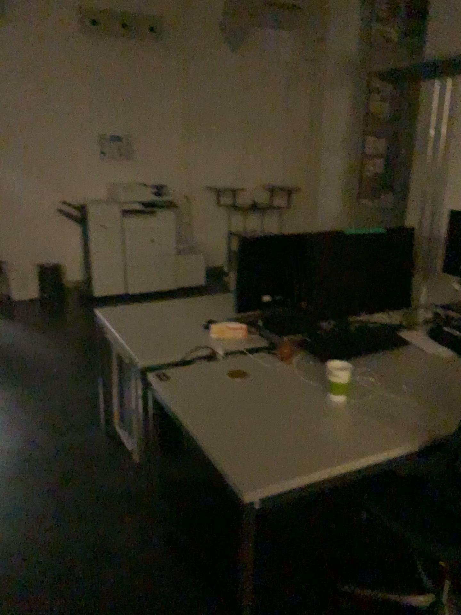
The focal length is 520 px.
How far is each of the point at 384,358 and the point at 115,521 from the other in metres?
1.34

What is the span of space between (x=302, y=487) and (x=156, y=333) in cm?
124

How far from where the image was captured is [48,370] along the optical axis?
371cm

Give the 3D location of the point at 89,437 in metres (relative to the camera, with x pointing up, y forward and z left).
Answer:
(-0.76, 2.87, 0.78)

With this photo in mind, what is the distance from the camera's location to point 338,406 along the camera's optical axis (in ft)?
5.66

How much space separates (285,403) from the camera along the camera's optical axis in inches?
68.4

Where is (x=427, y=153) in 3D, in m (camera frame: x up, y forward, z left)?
(1.03, 3.63, -1.39)

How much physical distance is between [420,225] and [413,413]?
7.52 ft

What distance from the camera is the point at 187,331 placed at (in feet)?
7.91

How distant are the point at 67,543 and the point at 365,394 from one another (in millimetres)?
1344

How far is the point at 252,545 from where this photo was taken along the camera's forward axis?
2.00 metres

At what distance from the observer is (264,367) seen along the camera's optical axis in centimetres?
203

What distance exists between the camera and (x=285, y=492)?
1447mm

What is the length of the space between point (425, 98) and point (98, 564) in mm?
3488

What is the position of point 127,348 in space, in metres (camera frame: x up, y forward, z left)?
(-0.22, 2.37, 0.47)

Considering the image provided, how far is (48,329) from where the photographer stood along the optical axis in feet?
15.6

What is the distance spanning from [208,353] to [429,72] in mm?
1587

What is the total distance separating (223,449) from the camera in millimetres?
1478
